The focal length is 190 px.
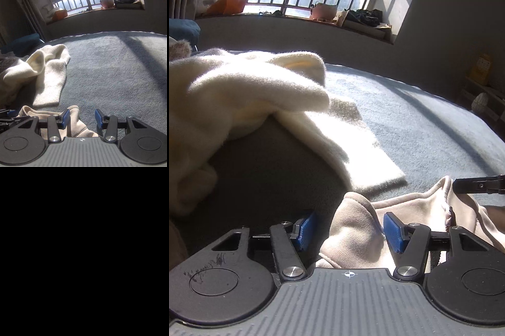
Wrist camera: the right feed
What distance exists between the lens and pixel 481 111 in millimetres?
831

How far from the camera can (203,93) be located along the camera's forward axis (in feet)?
0.38

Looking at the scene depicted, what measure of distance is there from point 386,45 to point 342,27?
336mm

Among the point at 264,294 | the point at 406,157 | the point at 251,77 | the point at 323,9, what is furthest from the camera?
the point at 323,9

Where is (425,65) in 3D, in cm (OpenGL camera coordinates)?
(65.7, 79.0, -122.3)

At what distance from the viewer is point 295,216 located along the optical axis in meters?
0.16

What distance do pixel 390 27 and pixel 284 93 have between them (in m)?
1.48

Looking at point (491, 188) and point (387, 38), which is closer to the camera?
point (491, 188)

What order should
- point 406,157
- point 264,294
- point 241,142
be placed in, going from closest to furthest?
point 264,294
point 241,142
point 406,157

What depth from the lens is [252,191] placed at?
162 mm

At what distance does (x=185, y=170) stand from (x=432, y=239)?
17.5cm

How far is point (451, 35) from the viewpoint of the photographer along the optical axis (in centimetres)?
103.8

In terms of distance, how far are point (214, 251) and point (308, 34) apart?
130.6 cm

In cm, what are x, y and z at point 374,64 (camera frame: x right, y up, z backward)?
(25.9, 73.3, -121.9)

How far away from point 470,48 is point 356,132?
5.331 feet

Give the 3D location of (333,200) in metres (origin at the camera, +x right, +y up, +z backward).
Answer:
(-0.003, -0.031, -0.179)

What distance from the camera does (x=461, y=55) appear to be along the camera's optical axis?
1133 millimetres

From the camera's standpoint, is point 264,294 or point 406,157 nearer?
point 264,294

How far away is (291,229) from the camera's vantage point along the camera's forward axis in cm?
10.5

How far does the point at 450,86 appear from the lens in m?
1.32

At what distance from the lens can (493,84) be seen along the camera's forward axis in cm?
118.6

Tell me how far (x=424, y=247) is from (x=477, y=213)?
0.17 meters
